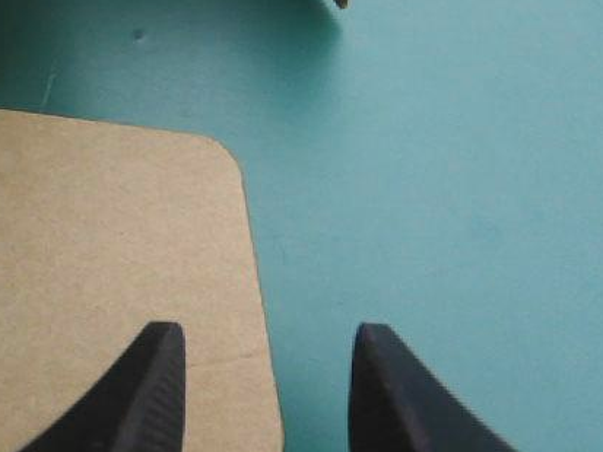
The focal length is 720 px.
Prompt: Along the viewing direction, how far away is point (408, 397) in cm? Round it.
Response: 10

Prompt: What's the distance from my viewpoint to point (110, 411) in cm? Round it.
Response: 9

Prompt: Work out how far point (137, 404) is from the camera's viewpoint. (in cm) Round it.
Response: 9

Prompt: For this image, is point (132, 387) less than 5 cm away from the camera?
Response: no

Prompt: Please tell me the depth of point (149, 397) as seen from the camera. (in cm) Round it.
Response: 9

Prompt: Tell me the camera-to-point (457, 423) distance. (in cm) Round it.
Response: 9

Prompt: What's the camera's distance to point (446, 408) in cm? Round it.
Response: 9

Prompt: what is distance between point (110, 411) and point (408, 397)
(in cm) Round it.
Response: 4

